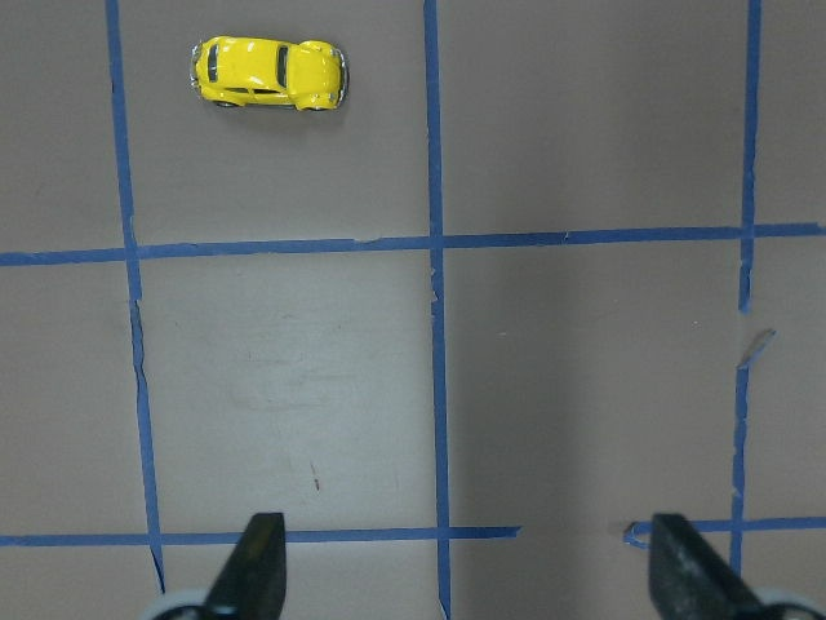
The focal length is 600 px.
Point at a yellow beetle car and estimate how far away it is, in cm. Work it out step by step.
Position in the image: (236, 70)
Opposite edges: (190, 70), (347, 75)
Size in the image = √((347 − 190)² + (75 − 70)²) = 157 px
Actual size ≈ 11.7 cm
Depth = focal length × actual size / size in the image = 600 × 11.7 / 157 = 44.7 cm
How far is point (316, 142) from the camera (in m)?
0.464
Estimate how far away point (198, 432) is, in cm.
49.0
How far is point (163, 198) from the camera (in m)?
0.469
